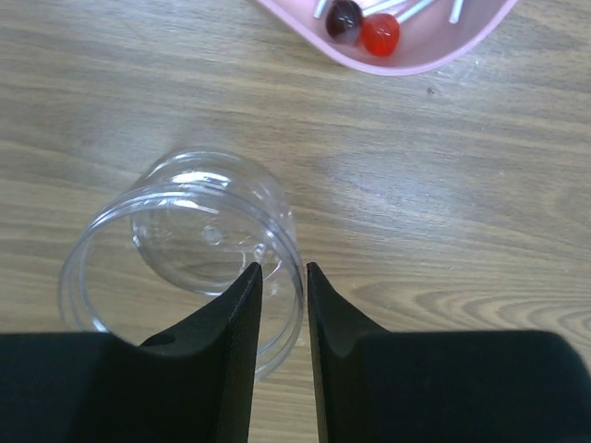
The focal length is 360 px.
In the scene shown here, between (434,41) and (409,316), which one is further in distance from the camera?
(409,316)

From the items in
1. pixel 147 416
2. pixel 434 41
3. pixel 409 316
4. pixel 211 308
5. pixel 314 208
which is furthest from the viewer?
pixel 409 316

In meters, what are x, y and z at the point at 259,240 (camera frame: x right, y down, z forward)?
(-0.019, 0.008, 0.173)

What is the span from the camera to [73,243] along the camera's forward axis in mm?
179

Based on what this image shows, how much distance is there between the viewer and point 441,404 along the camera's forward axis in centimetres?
3.0

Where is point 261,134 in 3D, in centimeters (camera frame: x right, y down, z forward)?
(-1.6, -3.9, 15.9)

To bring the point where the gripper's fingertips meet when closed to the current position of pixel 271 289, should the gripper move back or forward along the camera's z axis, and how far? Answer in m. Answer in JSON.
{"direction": "forward", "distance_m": 0.039}

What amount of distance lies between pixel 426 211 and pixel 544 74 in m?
0.08

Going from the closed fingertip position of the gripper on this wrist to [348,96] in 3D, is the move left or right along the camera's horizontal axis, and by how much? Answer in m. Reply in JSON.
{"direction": "right", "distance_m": 0.028}

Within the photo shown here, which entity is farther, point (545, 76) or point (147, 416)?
point (545, 76)

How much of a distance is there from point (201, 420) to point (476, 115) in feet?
0.52

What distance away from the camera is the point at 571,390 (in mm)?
31

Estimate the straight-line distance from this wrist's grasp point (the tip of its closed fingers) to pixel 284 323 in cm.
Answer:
6.0

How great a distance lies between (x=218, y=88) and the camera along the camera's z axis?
5.92 inches

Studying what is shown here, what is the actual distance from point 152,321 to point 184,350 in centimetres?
15.1

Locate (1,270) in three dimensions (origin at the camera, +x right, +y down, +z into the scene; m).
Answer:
(-0.152, 0.024, 0.184)

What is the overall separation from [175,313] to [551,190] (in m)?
0.20

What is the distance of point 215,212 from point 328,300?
0.08 m

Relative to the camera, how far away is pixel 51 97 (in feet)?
0.49

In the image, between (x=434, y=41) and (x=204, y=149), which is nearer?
(x=434, y=41)

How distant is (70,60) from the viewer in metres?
0.14

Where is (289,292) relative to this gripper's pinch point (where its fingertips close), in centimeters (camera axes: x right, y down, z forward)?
(0.2, 1.6, 4.0)

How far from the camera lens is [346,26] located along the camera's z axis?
129mm

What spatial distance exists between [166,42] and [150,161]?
0.05 metres

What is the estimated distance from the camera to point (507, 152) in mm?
167

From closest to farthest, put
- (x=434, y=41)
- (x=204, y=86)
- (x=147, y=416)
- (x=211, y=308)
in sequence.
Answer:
(x=147, y=416)
(x=211, y=308)
(x=434, y=41)
(x=204, y=86)

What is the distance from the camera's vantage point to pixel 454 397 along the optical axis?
0.03 m
